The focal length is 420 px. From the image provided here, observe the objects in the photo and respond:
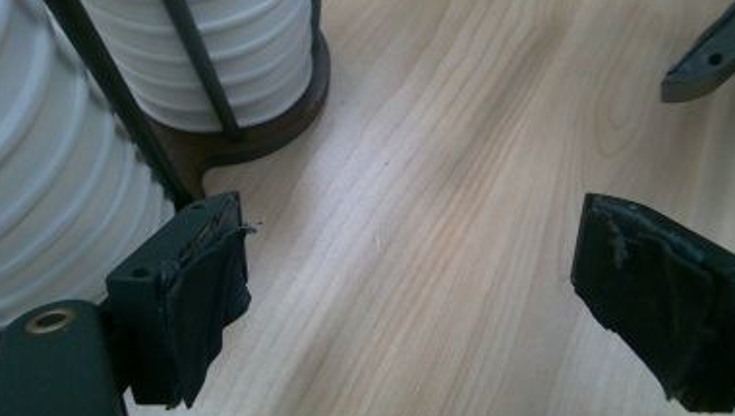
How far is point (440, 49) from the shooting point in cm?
23.7

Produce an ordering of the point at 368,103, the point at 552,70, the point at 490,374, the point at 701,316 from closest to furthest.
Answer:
1. the point at 701,316
2. the point at 490,374
3. the point at 368,103
4. the point at 552,70

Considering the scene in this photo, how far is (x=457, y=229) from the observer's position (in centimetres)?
19.1

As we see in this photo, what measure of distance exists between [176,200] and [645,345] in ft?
0.520

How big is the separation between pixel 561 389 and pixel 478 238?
0.069 m

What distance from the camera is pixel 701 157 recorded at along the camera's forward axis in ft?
0.721

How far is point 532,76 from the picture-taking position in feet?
0.767

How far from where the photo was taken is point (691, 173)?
0.215 meters

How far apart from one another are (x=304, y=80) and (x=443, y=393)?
0.488ft

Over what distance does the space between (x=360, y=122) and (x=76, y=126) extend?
13.0 cm

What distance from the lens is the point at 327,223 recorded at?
0.187m

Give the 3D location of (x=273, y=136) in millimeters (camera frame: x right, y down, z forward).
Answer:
(-43, -33, 192)

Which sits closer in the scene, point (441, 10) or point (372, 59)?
point (372, 59)

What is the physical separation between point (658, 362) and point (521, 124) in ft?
0.532

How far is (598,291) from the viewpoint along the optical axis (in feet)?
0.299

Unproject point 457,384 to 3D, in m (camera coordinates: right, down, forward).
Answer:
(0.035, 0.069, 0.163)

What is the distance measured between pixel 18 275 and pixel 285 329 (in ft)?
0.290

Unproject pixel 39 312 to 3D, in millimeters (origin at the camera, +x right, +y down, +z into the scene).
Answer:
(-50, 16, 64)

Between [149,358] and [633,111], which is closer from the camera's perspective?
[149,358]

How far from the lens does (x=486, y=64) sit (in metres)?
0.235

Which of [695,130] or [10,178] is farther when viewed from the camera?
[695,130]

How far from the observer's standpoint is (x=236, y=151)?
18.8 centimetres

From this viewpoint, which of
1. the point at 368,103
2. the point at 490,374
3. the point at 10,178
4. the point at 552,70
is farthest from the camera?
the point at 552,70
